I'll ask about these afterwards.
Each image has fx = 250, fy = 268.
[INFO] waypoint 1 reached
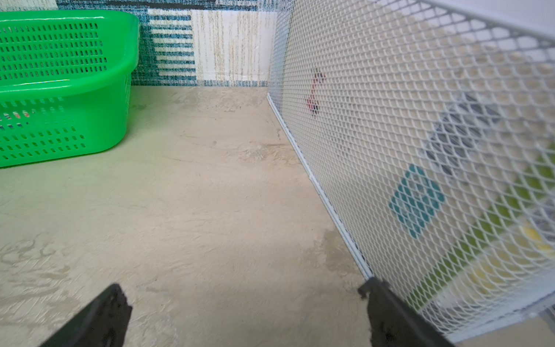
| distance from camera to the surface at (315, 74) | 23.9 centimeters |
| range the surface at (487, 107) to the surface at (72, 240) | 28.8 centimeters |
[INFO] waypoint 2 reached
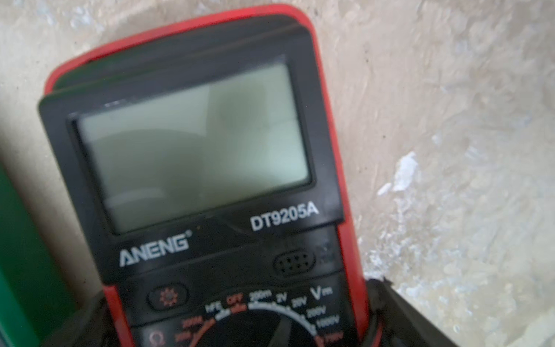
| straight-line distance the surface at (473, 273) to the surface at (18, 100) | 21.3 centimeters |
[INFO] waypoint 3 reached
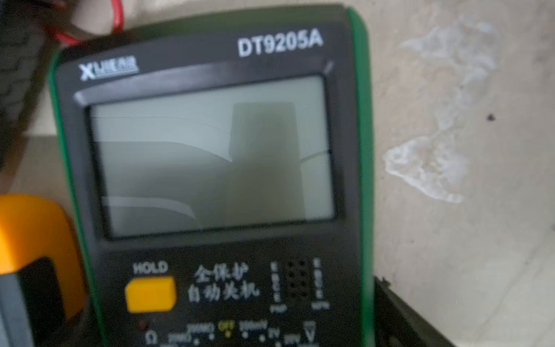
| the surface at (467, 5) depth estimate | 8.9 centimeters |
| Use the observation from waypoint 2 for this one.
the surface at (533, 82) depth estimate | 11.7 centimeters |
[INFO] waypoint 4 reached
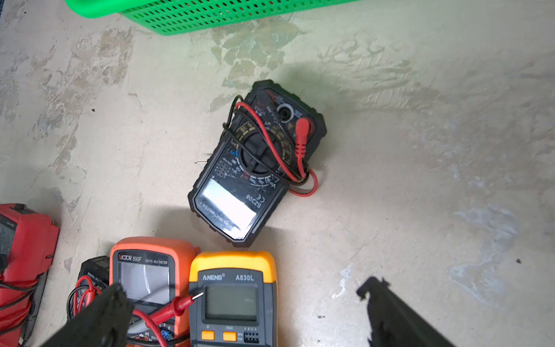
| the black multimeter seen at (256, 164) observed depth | 19.2 centimeters |
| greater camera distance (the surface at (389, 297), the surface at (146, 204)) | The surface at (146, 204) |
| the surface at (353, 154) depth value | 21.5 centimeters |
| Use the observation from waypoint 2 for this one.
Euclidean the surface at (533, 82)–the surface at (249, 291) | 14.0 centimeters |
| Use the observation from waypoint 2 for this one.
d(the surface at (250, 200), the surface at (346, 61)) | 6.8 centimeters |
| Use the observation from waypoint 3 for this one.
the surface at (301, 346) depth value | 7.3 centimeters |
